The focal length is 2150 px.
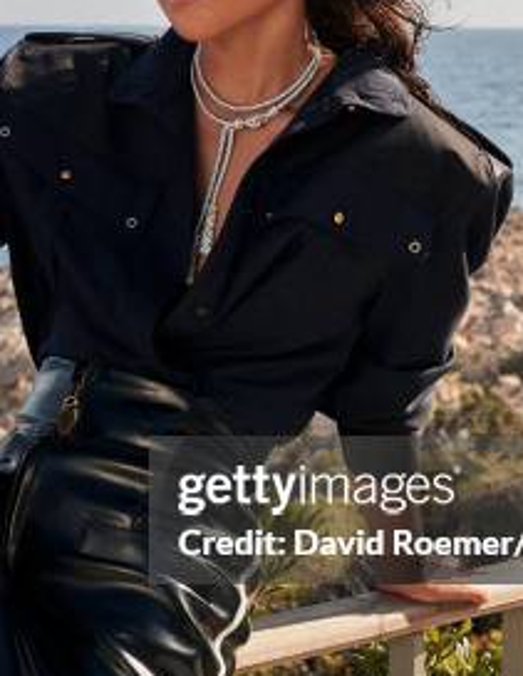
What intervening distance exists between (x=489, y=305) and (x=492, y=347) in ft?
13.7

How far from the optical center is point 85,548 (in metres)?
2.09

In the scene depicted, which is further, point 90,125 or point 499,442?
point 499,442

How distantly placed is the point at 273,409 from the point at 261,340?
0.08 metres

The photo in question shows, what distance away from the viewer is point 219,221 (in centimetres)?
234

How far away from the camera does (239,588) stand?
2130 millimetres

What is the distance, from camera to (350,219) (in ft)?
7.58

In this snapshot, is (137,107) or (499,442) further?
(499,442)

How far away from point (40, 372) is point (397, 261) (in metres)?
0.40

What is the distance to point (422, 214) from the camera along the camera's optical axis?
235cm

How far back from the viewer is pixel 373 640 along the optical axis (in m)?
2.32

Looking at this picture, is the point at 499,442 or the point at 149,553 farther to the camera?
the point at 499,442

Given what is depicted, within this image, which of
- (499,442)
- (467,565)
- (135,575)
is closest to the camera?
(135,575)

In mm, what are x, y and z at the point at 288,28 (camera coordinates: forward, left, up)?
(2450, -31, 354)

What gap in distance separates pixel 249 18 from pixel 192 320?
0.37 metres

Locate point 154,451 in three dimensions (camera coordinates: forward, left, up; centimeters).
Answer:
(219, 11, -12)

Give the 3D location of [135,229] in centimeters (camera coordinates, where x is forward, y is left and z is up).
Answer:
(233, 14, 12)

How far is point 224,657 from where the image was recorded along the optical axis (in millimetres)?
2097

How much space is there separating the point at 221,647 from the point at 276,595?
8965 mm

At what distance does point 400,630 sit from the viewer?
235 cm

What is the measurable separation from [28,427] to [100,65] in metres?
0.46

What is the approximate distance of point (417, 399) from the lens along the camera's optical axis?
2.40 meters

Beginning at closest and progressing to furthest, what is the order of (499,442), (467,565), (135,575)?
(135,575) < (467,565) < (499,442)
